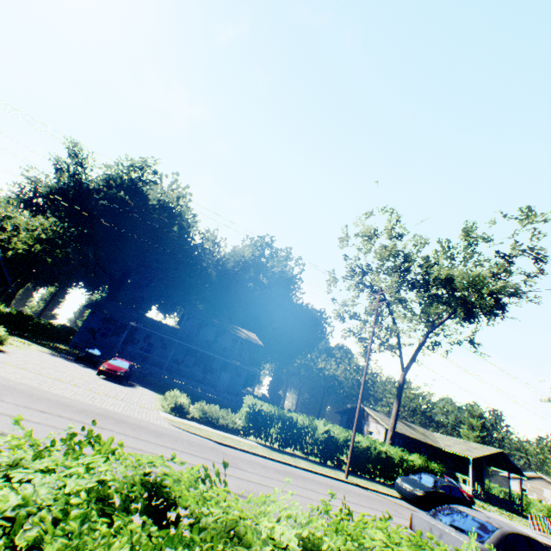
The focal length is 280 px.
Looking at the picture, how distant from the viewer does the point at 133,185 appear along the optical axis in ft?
155

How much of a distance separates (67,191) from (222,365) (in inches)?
1540

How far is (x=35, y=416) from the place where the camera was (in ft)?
25.4

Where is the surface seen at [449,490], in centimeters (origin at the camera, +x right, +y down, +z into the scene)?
(1009, 1243, 1594)

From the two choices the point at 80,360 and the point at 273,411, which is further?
the point at 80,360

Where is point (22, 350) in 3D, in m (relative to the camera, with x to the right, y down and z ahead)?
(-18.32, 5.46, 19.97)

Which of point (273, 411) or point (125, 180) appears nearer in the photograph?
point (273, 411)

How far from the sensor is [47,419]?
7.81 meters

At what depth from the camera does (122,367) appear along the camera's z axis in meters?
22.2

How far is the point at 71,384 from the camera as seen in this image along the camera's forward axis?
14086 millimetres

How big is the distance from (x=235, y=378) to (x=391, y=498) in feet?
78.1

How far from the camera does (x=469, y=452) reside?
37.5 m

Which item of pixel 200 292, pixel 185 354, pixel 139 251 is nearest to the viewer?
pixel 185 354

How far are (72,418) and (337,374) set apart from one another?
71303 millimetres

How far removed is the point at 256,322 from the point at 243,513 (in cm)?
5631

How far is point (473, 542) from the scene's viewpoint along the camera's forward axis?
8.07 ft

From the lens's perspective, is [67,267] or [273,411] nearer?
[273,411]

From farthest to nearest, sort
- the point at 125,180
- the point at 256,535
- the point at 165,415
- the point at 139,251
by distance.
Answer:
the point at 139,251 → the point at 125,180 → the point at 165,415 → the point at 256,535

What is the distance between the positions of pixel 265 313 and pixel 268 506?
184ft

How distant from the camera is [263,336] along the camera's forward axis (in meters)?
54.7

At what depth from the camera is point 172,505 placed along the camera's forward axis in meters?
1.78

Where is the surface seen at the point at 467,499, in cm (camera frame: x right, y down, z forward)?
(1133, 1327, 1630)

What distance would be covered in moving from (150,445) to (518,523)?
117 ft
